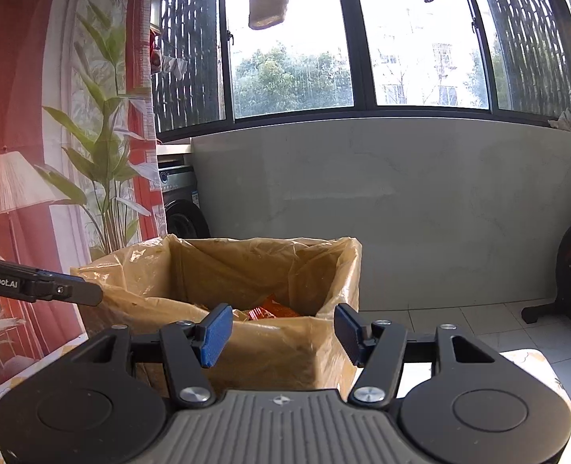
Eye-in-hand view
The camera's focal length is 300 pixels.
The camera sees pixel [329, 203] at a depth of 1416 mm.
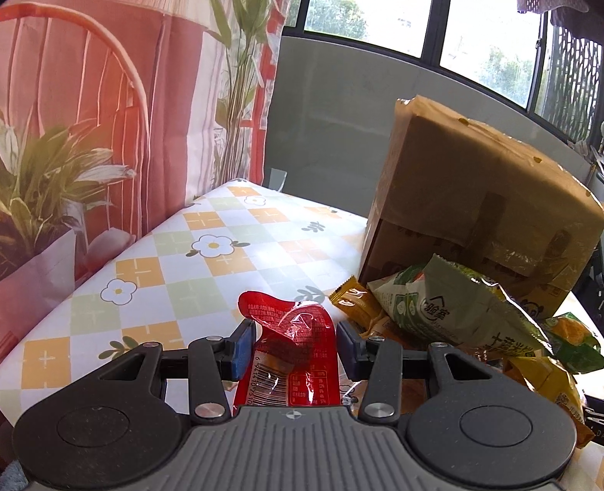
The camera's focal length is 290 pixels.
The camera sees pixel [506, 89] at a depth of 1220 mm.
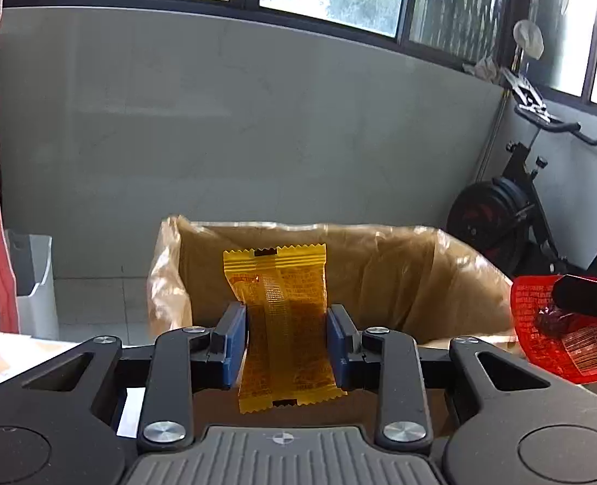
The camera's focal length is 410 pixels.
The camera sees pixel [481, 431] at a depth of 60 mm.
